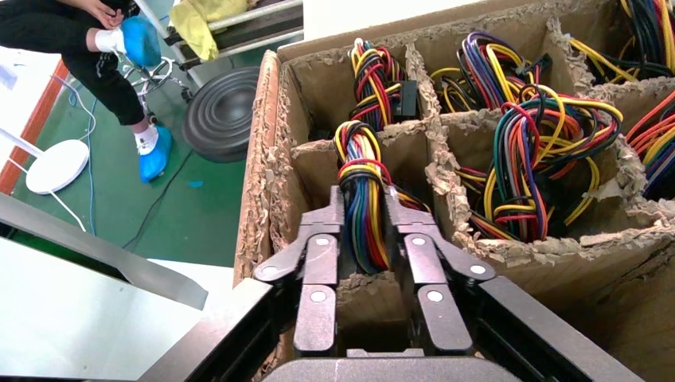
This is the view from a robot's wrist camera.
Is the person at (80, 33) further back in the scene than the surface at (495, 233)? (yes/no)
yes
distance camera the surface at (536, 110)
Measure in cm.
roughly 18.4 centimeters
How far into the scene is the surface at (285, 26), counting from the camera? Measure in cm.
roughly 131.9 centimeters
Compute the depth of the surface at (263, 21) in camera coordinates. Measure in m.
roughly 1.299 meters
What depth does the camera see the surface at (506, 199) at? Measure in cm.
roughly 18.7 centimeters
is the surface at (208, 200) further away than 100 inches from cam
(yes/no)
no
